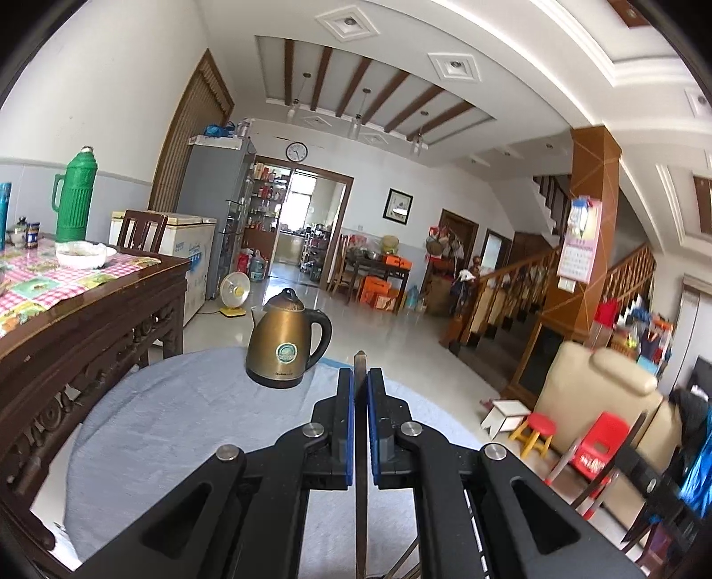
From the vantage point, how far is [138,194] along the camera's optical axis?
157.3cm

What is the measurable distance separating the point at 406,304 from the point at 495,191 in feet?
10.607

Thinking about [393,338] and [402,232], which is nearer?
[393,338]

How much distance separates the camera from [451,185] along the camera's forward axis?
4.851 meters

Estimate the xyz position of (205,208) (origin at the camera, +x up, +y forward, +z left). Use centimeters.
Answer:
(103.4, 246.7, 159.4)

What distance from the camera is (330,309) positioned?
3.696 meters

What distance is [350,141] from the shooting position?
4215 millimetres

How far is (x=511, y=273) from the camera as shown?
3217 mm

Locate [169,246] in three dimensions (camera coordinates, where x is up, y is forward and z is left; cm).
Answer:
(36.4, 135.7, 113.1)

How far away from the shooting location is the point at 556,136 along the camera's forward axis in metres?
2.124

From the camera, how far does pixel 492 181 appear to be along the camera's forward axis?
15.481ft

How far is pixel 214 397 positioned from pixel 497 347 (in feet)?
10.111

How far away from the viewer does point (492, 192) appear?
5068 mm

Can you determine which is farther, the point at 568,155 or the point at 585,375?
the point at 568,155

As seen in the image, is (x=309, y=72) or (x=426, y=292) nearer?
(x=309, y=72)

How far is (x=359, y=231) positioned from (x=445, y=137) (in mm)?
2228

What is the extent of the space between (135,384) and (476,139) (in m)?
4.010

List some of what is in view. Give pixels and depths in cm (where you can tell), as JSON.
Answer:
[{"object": "green thermos", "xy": [74, 196]}, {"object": "bronze electric kettle", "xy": [285, 343], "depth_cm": 62.8}, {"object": "beige sofa", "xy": [596, 392]}, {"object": "carved dark wooden table", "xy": [80, 321]}, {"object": "dark wooden chopstick", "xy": [361, 446]}, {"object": "blue-grey cloth", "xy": [178, 423], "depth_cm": 40.5}]
